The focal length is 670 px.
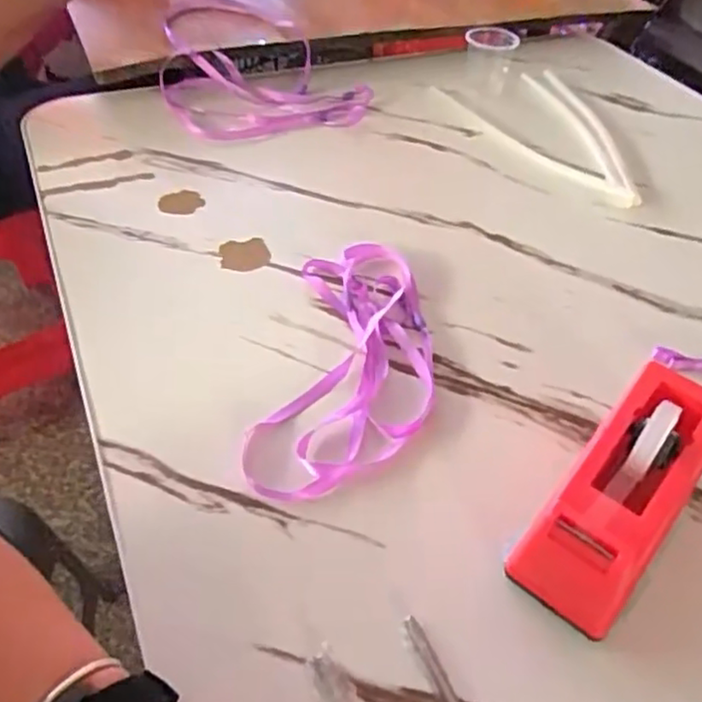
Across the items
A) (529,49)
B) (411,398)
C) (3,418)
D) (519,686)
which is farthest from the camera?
(3,418)

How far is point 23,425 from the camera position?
1308 millimetres

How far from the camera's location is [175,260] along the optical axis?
58.0cm

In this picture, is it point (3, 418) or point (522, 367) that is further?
point (3, 418)

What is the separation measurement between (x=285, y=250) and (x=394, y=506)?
0.27 metres

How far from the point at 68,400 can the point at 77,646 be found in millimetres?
1078

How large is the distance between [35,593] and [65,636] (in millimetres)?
24

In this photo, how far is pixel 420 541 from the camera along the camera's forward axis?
0.39 metres

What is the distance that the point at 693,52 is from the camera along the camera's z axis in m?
1.79

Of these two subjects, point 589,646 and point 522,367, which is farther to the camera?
point 522,367

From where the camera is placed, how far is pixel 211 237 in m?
0.59

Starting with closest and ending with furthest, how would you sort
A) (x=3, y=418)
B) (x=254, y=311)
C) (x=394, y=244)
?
1. (x=254, y=311)
2. (x=394, y=244)
3. (x=3, y=418)

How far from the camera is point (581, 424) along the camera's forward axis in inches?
18.22

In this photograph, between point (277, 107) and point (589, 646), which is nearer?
point (589, 646)

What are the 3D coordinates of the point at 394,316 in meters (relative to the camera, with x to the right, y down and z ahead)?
(0.034, -0.027, 0.522)

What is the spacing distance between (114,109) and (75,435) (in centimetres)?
72.3

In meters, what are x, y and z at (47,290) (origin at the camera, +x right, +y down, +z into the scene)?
(-0.717, -0.144, 1.616)

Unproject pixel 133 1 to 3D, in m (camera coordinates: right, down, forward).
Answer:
(-0.323, -0.522, 0.997)

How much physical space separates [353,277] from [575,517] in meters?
0.30

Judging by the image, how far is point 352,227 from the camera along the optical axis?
1.973ft

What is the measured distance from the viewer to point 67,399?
4.284 feet

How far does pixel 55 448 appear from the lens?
1290 mm

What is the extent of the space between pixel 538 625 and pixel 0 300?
1560 mm
